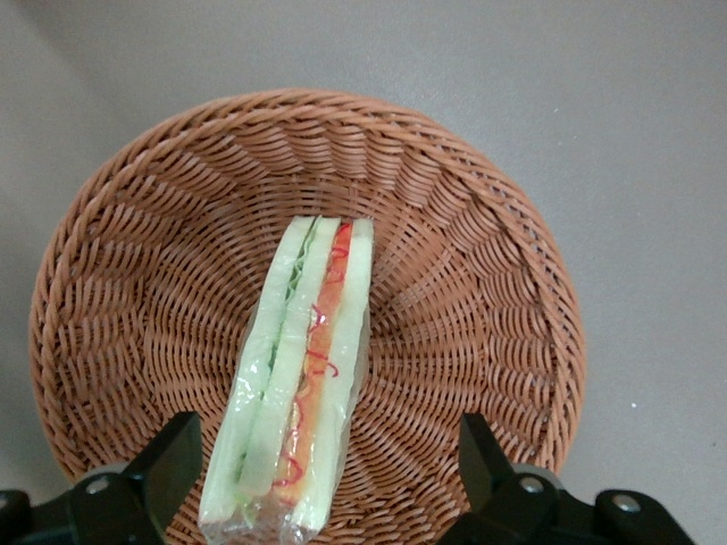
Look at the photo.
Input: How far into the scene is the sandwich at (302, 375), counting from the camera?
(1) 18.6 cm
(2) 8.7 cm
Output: 1
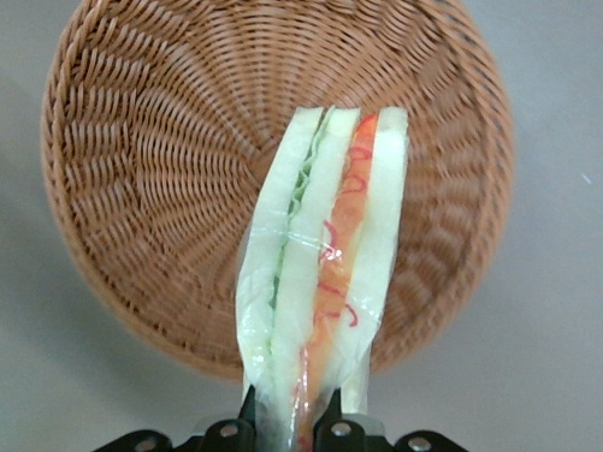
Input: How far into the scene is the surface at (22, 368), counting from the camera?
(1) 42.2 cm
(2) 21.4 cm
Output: 1
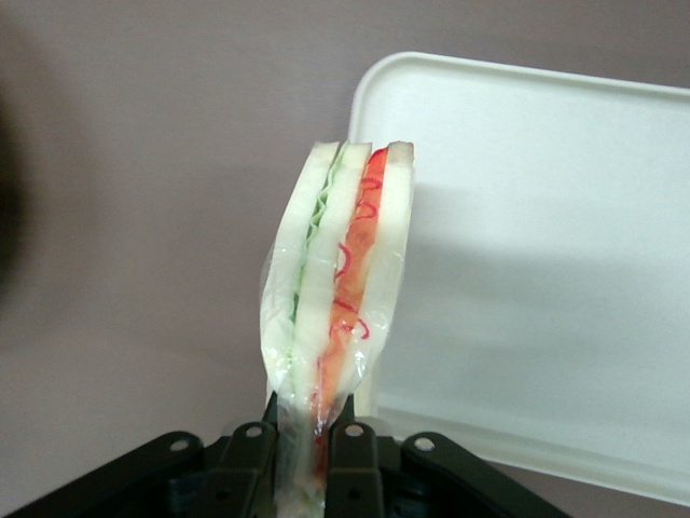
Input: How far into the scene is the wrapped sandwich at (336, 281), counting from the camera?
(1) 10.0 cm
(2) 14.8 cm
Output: 2
